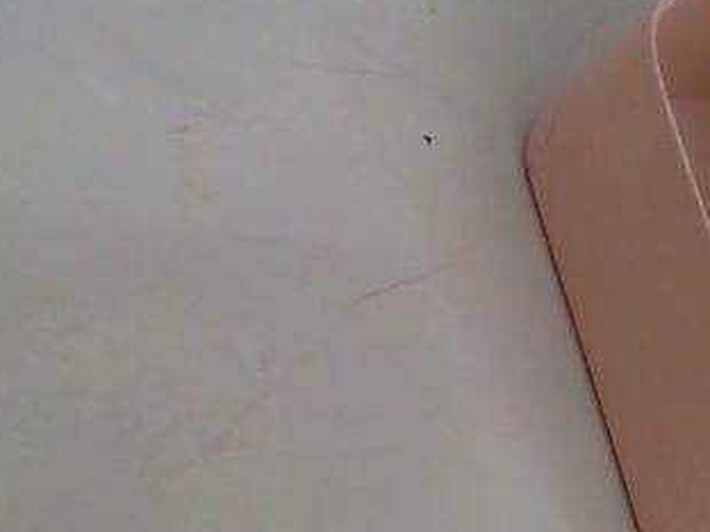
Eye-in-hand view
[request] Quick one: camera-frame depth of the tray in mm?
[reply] Around 173 mm.
